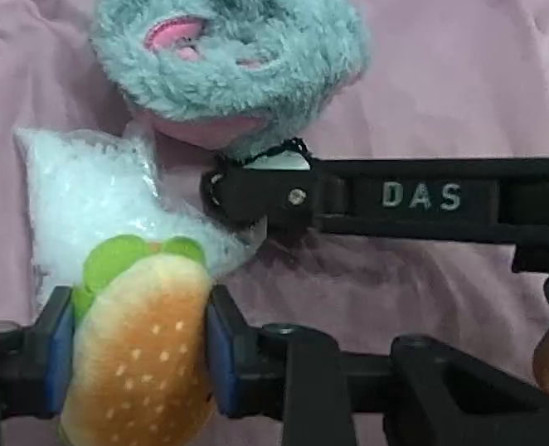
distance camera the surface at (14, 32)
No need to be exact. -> Around 23cm
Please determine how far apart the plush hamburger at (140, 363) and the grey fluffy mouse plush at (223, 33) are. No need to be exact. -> Around 12cm
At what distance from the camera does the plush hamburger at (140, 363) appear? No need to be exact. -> Around 13cm
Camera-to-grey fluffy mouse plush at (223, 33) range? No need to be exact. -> Around 20cm
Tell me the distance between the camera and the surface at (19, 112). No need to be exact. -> Around 22cm
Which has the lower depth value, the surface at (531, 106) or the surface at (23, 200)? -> The surface at (23, 200)
